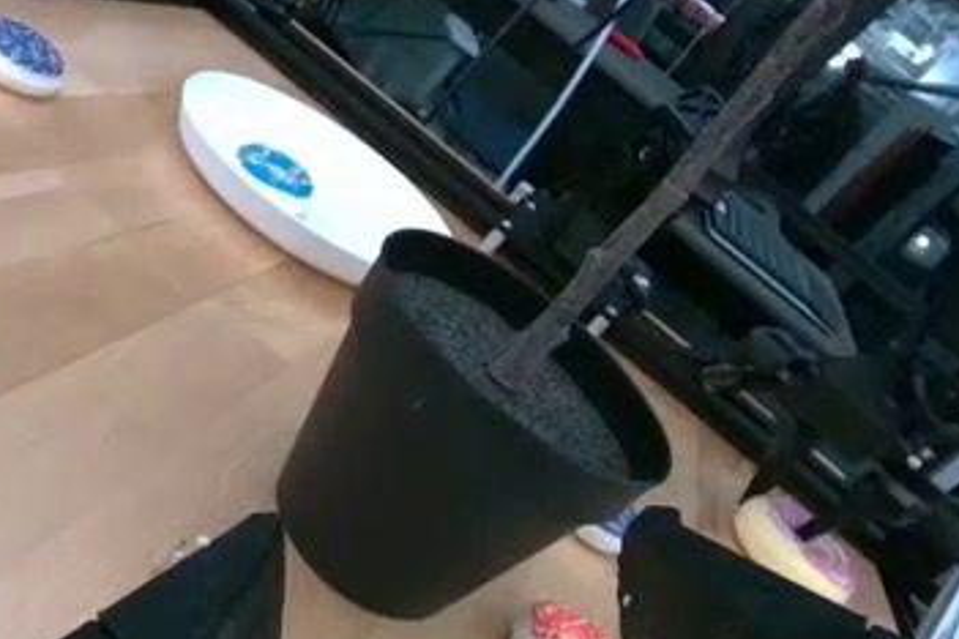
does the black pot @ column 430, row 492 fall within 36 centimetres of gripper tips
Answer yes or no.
Yes.
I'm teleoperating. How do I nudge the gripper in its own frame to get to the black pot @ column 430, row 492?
Right 0.9 centimetres, down 6.4 centimetres and forward 15.4 centimetres.
